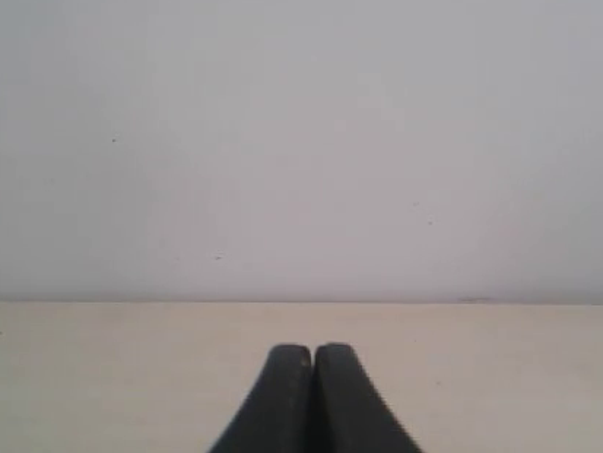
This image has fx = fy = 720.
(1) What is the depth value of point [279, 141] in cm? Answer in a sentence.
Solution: The camera's distance to point [279, 141] comes out to 64.3 cm.
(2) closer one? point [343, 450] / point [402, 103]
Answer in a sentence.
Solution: Of point [343, 450] and point [402, 103], nearest the camera position is point [343, 450].
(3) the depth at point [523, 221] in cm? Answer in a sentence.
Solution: The depth of point [523, 221] is 66.8 cm.
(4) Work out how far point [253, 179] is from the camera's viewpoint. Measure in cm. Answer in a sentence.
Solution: The depth at point [253, 179] is 66.1 cm.
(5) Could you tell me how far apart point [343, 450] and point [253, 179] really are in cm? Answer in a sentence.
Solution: The distance of point [343, 450] from point [253, 179] is about 58.2 cm.
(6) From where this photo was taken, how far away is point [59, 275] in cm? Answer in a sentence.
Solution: The camera sees point [59, 275] at a depth of 71.6 cm.
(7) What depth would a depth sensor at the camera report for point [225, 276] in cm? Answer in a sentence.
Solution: Point [225, 276] has a depth from the camera of 70.8 cm.
